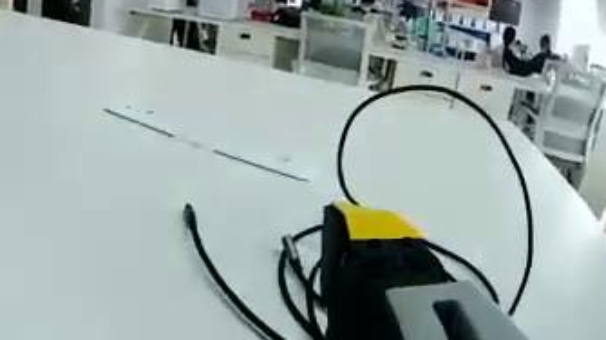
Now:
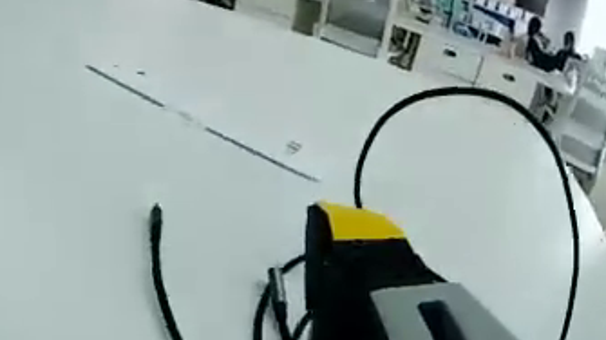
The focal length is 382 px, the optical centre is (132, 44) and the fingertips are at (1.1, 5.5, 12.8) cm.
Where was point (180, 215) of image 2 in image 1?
[206, 211]
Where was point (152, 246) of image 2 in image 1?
[192, 231]
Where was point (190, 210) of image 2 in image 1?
[213, 207]
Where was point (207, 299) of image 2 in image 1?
[241, 258]
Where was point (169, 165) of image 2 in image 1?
[189, 178]
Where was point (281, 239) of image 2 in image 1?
[287, 221]
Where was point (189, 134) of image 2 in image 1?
[199, 157]
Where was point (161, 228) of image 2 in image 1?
[195, 219]
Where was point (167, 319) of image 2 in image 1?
[212, 273]
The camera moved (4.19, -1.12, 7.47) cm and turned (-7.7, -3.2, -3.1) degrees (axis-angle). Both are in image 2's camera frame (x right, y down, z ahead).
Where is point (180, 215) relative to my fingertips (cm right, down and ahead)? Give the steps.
In image 1: (206, 211)
Lens distortion: large, but it has little effect on this depth
Corrected for the turn = (206, 211) rotated by (7.7, 3.2, 3.1) degrees = (217, 159)
Disparity in y = 159 - 215 = -56 px
Pixels from centre = 159 - 44 = 115 px
Depth = (focal length × move down - pixels from centre × move ahead) / disparity = (382 × (-1.12) - 115 × 7.47) / (-56) = (-427.84 - 859.05) / (-56) = -1286.89 / (-56) = 23.0 cm
Right of the camera ≈ 3.2 cm
Down from the camera ≈ 11.1 cm
Offset = (right, down, depth) - fingertips = (3.2, 11.1, 23.0) - (1.1, 5.5, 12.8) = (2.1, 5.6, 10.2) cm
Between the fingers? no
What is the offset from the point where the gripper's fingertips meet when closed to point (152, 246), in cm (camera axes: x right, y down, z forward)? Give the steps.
In image 1: (192, 231)
Lens distortion: large, but it has little effect on this depth
Corrected for the turn = (192, 231) rotated by (7.7, 3.2, 3.1) degrees = (202, 176)
Disparity in y = 176 - 246 = -70 px
Pixels from centre = 176 - 44 = 132 px
Depth = (focal length × move down - pixels from centre × move ahead) / disparity = (382 × (-1.12) - 132 × 7.47) / (-70) = (-427.84 - 986.04) / (-70) = -1413.88 / (-70) = 20.2 cm
Right of the camera ≈ 1.2 cm
Down from the camera ≈ 11.9 cm
Offset = (right, down, depth) - fingertips = (1.2, 11.9, 20.2) - (1.1, 5.5, 12.8) = (0.1, 6.4, 7.4) cm
Between the fingers? no
